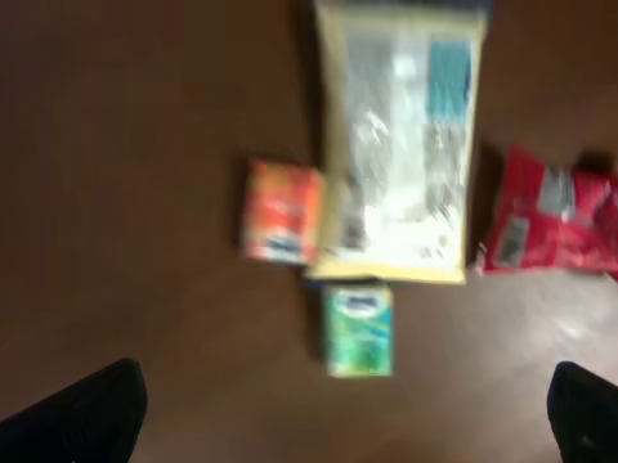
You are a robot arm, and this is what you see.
How far left or right of the fingertips is the teal pack? (Unit: centimetres) Don't use digits. Right: one centimetre.
How far ahead along the tool axis is the red packet located at (281, 216) from the TCP? (Unit: centimetres) Don't use digits. Twenty-three centimetres.
Tell me the sideways offset of the red packet located at (281, 216) relative to the end effector. (Unit: centimetres) Don't use digits. Left: five centimetres.
How far is the teal pack beyond where the jaws currently end, along the gripper axis? (Unit: centimetres) Don't use digits. Twenty-two centimetres.
